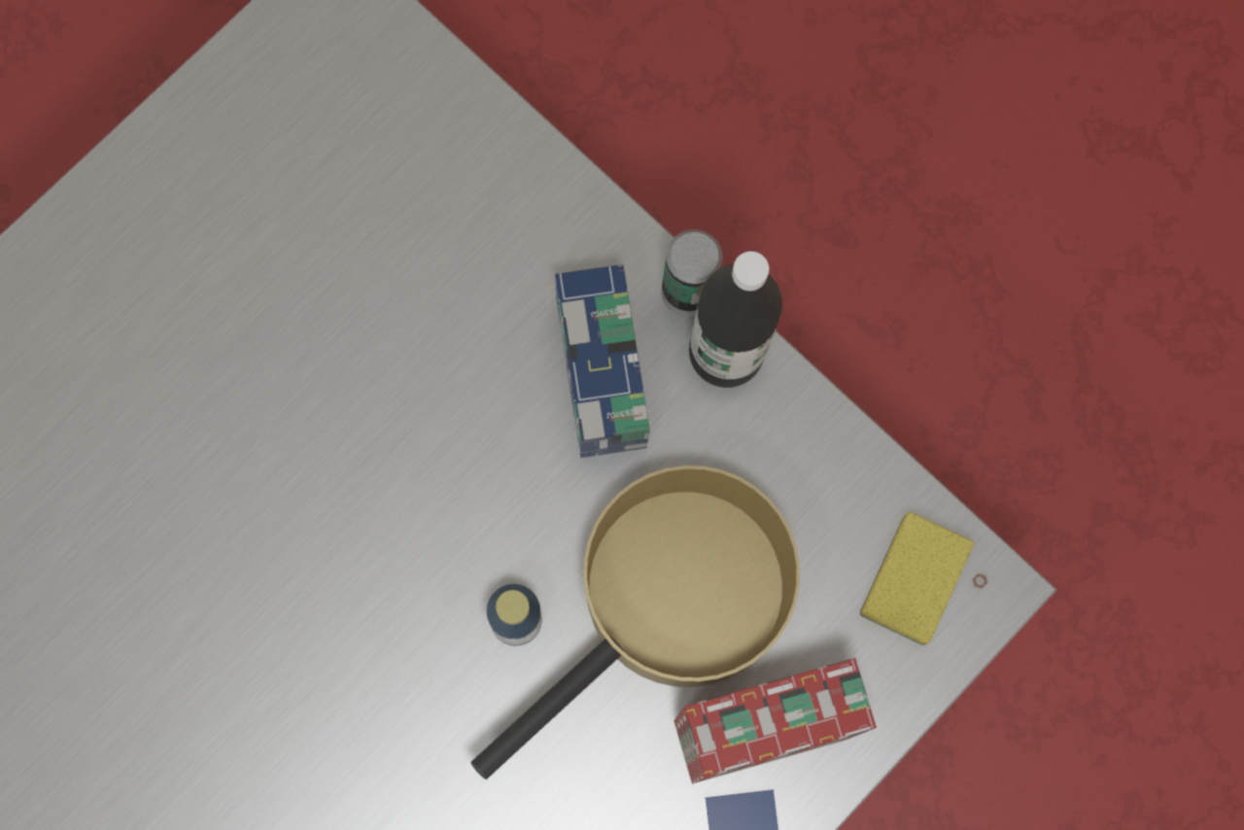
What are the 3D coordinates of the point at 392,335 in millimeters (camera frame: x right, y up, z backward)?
(-229, 79, -2067)

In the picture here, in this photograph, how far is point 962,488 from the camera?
9.254 feet

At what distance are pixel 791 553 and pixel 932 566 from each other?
16.0 cm

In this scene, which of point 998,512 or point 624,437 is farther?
point 998,512

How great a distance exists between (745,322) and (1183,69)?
1.357 metres

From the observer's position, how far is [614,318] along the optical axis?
77.95 inches

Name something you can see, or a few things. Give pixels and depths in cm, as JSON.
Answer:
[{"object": "pot", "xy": [674, 590], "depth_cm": 201.7}, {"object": "box", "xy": [602, 361], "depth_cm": 197.1}]

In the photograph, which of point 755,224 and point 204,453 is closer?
point 204,453

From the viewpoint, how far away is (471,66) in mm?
2127

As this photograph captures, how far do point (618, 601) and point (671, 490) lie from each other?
0.391 feet

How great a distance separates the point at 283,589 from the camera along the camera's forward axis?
6.605ft

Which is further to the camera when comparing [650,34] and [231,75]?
[650,34]

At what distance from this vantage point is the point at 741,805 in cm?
197.6

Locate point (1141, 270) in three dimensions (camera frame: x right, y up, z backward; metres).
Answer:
(0.725, 0.201, -2.889)

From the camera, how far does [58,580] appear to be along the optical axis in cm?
201.0

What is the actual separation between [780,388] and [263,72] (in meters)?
0.620

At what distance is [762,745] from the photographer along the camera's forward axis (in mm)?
1784

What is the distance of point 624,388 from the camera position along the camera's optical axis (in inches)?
77.41
